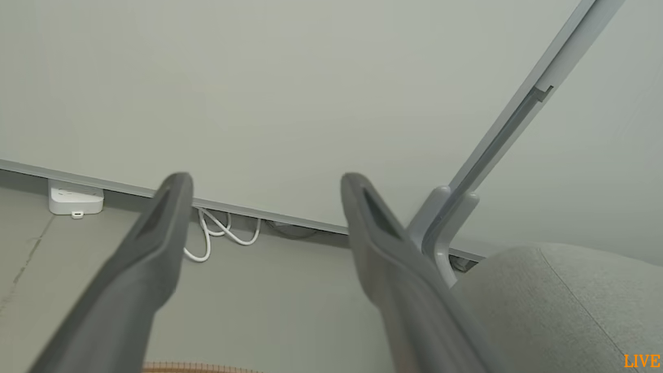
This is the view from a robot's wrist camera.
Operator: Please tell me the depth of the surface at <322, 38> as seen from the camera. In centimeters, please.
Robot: Roughly 62.5 cm
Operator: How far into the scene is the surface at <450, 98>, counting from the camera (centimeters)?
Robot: Roughly 75.5 cm
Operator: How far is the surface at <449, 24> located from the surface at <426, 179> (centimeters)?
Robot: Roughly 32.5 cm
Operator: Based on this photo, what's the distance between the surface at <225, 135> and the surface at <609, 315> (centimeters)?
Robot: Roughly 60.2 cm
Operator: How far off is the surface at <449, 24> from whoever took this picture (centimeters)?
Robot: Roughly 66.3 cm
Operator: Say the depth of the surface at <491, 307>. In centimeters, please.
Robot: Roughly 61.6 cm
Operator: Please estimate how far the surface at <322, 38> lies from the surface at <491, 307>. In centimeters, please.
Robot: Roughly 47.7 cm
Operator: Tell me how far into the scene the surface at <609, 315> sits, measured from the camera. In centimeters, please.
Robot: Roughly 52.3 cm
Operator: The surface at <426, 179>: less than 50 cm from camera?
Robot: No
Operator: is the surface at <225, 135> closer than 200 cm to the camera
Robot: Yes
